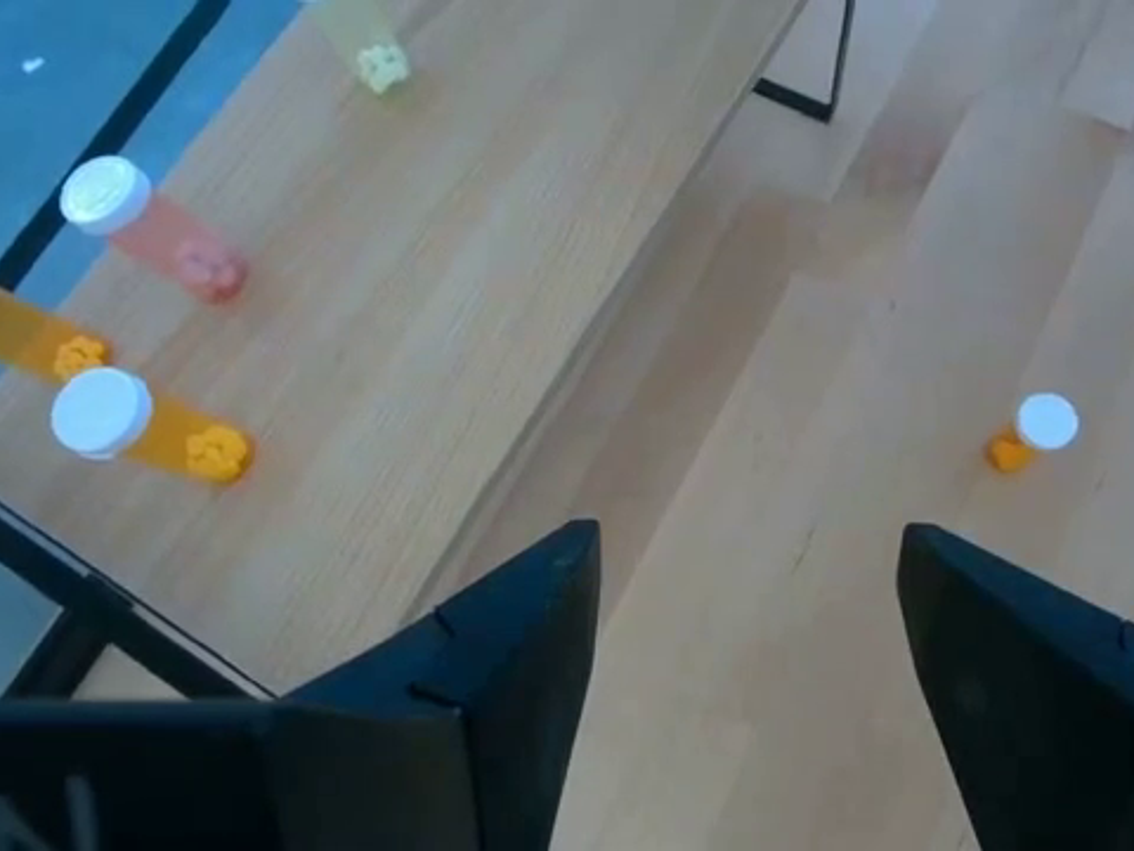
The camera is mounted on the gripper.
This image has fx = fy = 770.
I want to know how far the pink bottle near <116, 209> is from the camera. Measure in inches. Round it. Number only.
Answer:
10
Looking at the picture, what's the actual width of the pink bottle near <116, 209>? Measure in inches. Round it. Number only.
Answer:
1
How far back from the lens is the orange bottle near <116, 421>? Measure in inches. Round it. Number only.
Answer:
9
